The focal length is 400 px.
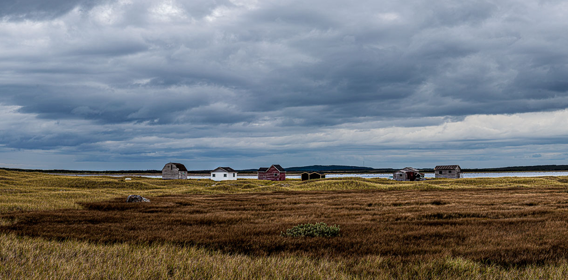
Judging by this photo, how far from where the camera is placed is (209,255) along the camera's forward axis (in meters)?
11.5

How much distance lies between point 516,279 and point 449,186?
214ft

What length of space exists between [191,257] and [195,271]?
5.37ft

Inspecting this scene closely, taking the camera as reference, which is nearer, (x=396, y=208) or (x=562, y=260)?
(x=562, y=260)

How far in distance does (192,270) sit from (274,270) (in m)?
1.94

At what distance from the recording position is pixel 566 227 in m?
16.7

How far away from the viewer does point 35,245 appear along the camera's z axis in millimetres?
11824

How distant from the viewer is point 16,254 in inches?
412

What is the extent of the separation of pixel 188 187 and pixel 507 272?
55.9m

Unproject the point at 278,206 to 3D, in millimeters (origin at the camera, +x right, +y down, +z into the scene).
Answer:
(-403, 4946, 29852)

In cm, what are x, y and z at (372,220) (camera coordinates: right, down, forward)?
(443, 407, 2034)

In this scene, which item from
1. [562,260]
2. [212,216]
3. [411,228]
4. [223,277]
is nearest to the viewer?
[223,277]

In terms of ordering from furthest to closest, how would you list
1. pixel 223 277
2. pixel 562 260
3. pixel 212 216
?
pixel 212 216
pixel 562 260
pixel 223 277

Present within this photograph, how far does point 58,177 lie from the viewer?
69669 mm

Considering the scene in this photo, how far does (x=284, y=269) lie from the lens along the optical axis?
9618 mm

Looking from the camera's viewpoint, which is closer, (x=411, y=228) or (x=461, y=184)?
(x=411, y=228)

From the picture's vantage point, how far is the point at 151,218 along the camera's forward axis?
2088 centimetres

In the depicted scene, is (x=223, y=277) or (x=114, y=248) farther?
(x=114, y=248)

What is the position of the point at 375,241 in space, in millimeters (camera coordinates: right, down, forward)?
(3139, 3471, 13861)

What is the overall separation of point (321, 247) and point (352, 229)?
175 inches

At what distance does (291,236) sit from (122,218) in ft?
35.4

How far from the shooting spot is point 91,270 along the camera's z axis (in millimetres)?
9112

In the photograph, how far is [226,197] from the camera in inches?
1665
